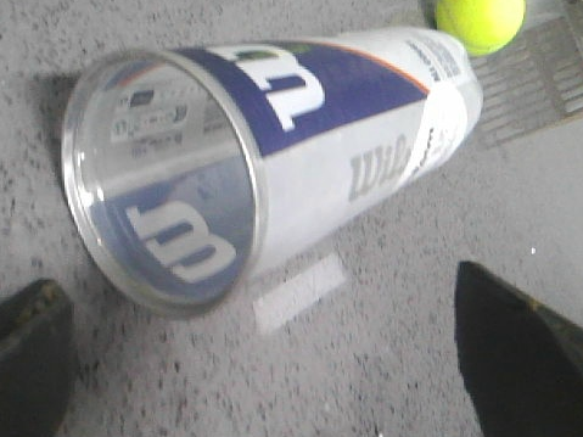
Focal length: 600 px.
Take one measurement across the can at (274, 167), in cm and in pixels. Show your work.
Real size ≈ 7.1 cm
Opposite edges: (264, 41), (283, 261)
Apparent size = sqrt((283 - 264)^2 + (261 - 41)^2) = 221 px
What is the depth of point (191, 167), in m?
0.233
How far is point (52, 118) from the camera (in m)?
0.196
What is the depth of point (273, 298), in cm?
24.2
